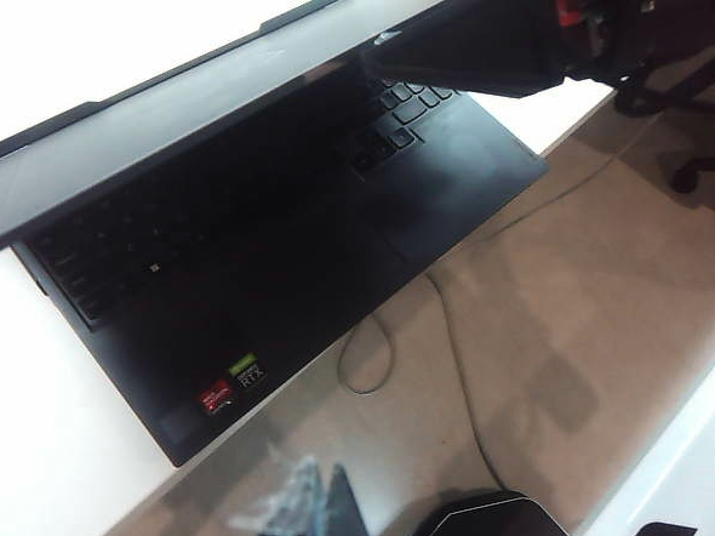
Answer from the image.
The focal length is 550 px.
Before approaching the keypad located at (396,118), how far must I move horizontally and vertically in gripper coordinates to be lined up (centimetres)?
right by 2.3cm / down by 3.7cm
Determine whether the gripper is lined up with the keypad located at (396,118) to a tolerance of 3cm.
no
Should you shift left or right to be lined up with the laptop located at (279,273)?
left
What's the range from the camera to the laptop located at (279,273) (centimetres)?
37.3cm
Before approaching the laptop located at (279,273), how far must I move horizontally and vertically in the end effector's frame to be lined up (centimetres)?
left by 5.8cm / down by 10.8cm
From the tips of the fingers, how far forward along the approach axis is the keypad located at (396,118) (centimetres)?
39.5cm
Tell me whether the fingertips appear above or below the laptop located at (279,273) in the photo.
below
